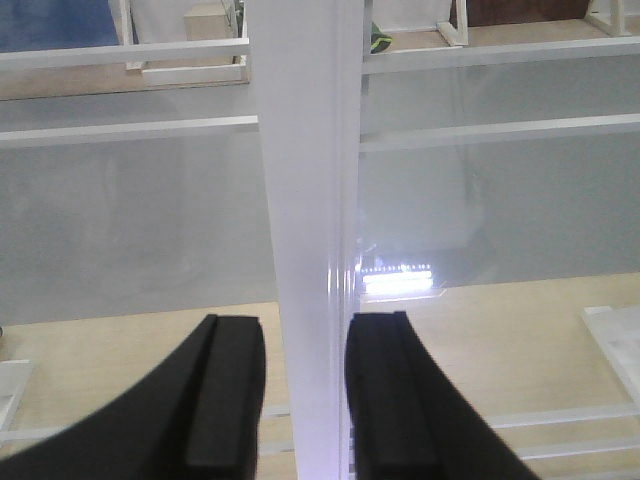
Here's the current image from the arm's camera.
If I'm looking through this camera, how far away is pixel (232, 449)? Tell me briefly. That's 74 mm.
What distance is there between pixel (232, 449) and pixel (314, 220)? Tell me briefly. Around 325 mm, point to point.
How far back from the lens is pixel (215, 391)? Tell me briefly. Roughly 87 mm.
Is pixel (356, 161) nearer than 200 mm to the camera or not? no
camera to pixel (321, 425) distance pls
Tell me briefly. It's roughly 589 mm from the lens.
